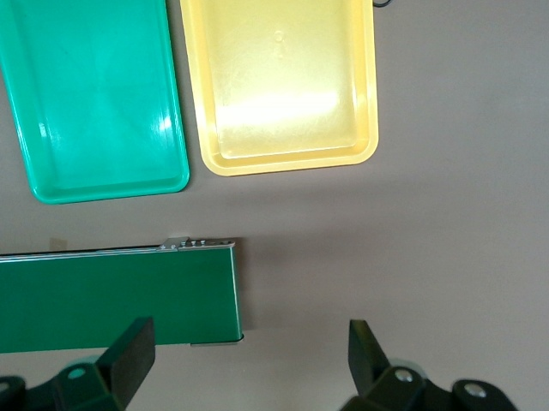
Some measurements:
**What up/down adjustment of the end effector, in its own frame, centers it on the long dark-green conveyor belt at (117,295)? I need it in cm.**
11.2 centimeters down

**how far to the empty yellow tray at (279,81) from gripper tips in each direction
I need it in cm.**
1.8 centimeters to the right, 20.9 centimeters up and 36.5 centimeters forward

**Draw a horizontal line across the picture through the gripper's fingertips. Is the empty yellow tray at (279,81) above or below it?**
above

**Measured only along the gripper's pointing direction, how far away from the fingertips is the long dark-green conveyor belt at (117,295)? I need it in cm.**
about 32.4 centimeters

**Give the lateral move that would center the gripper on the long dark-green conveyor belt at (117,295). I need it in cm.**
22.6 centimeters to the left

